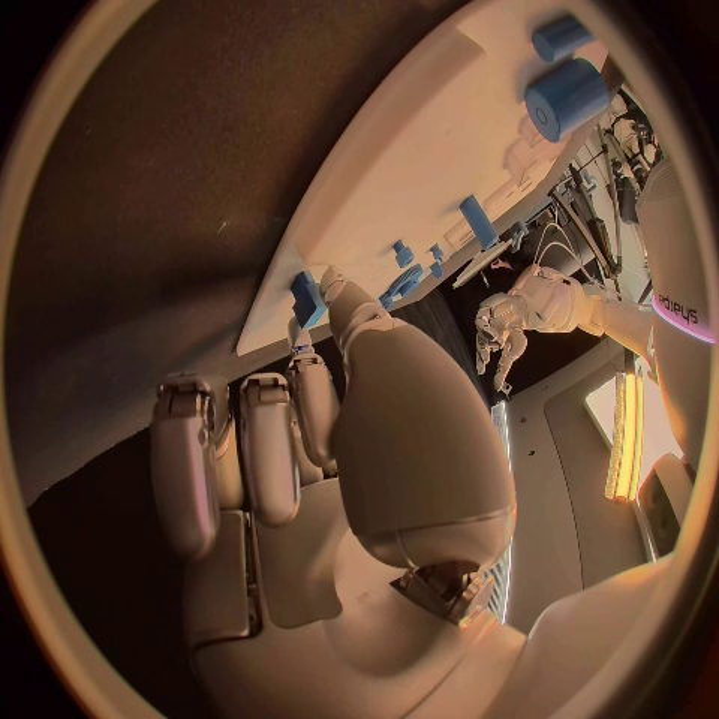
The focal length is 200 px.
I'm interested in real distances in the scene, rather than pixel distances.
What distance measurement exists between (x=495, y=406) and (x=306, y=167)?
10.669 ft

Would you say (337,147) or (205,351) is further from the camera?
(205,351)

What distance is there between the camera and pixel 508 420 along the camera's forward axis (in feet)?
7.368

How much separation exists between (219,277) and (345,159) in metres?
0.076

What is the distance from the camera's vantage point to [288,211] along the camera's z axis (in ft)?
0.277

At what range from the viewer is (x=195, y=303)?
0.088 meters

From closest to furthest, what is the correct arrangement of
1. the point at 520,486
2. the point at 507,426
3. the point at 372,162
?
the point at 372,162, the point at 520,486, the point at 507,426

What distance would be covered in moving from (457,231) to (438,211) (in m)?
0.128

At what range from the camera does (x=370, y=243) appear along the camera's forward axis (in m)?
0.114

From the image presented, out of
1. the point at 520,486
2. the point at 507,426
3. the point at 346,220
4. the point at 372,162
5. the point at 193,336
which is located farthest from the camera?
the point at 507,426

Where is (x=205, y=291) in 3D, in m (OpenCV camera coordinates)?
(-0.078, -0.029, 0.087)

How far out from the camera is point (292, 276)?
122 mm

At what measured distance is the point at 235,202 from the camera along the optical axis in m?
0.062

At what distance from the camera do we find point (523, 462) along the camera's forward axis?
1.567m

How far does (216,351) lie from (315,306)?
9.6 cm

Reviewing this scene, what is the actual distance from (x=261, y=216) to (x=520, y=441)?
2763 millimetres

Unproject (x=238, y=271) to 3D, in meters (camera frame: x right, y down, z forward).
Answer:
(-0.062, -0.038, 0.095)

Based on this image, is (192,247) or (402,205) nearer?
(192,247)

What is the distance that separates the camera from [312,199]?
0.257 feet

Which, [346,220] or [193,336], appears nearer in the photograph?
[346,220]

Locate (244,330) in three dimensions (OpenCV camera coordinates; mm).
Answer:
(-85, -18, 142)

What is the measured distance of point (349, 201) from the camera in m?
0.073
